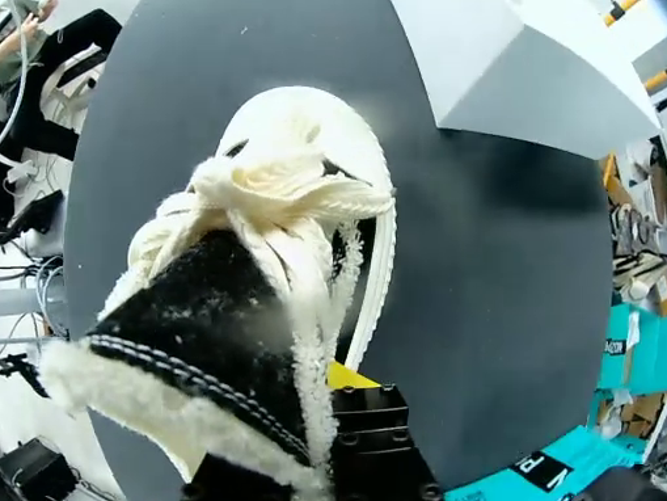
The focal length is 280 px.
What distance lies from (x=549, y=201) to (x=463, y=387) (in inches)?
8.40

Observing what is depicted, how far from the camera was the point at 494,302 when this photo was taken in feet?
0.709

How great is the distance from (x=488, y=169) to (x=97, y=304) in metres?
0.394

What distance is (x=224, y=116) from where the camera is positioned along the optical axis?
209 millimetres

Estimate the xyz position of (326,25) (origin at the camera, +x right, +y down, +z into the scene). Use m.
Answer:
(-0.002, -0.242, 0.223)

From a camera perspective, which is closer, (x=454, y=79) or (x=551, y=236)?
(x=454, y=79)

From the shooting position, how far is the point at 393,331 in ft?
0.684

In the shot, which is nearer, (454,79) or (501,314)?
(454,79)

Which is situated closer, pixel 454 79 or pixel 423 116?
pixel 454 79

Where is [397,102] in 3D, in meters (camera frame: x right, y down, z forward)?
(0.060, -0.134, 0.220)

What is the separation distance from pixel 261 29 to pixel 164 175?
18.8 cm

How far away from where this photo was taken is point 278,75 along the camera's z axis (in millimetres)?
215

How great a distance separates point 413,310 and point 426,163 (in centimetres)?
12.3

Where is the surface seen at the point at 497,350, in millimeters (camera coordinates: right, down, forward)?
(156, 92, 214)

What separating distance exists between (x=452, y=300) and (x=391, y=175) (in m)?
0.115

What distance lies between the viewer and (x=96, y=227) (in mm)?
194

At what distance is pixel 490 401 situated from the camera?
0.692 ft

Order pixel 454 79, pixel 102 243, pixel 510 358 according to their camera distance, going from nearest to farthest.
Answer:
pixel 454 79 → pixel 102 243 → pixel 510 358

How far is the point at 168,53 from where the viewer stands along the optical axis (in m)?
0.211

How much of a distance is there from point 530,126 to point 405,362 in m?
0.250

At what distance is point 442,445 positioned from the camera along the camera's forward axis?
205mm

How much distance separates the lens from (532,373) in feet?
0.709

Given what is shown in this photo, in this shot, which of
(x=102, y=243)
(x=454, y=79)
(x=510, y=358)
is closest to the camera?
(x=454, y=79)
